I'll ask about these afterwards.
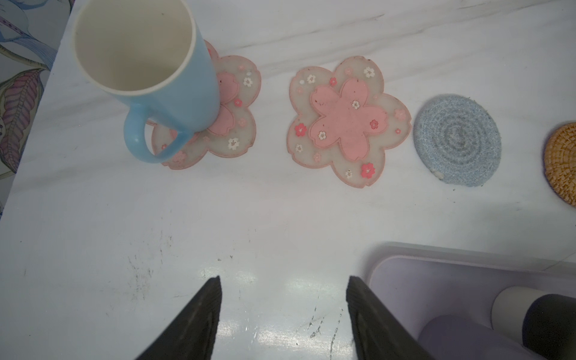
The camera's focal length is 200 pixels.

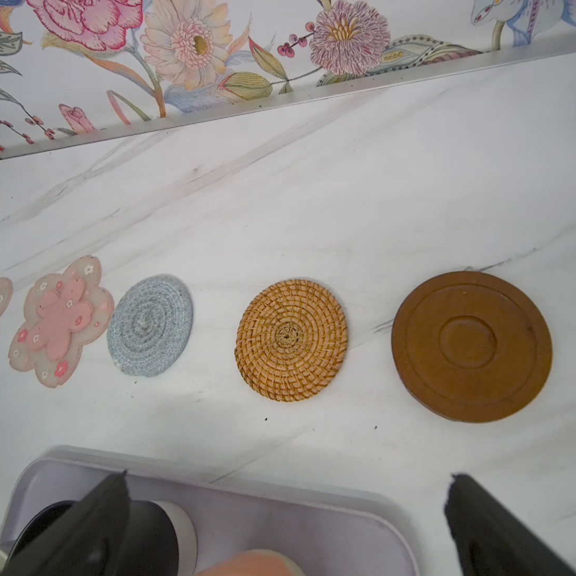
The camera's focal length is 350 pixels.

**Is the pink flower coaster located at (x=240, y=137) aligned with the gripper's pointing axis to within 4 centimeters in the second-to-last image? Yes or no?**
no

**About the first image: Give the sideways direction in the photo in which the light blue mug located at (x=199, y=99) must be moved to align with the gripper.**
right

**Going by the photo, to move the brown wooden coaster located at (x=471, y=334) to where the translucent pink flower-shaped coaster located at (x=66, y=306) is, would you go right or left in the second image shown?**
left

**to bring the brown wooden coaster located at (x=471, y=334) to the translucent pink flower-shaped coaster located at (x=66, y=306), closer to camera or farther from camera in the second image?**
farther

